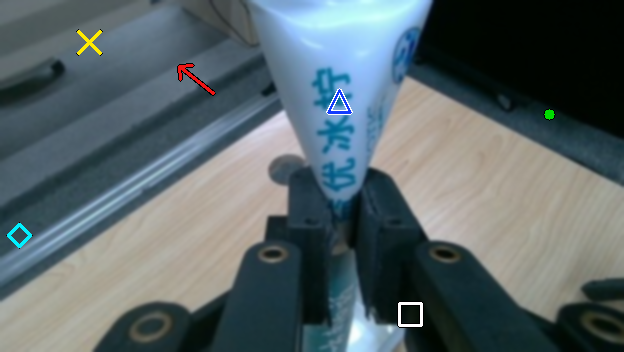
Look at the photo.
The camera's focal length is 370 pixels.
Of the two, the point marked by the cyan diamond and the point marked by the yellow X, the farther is the point marked by the yellow X.
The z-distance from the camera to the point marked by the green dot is 1.3 m.
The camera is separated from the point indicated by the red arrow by 1.6 m.
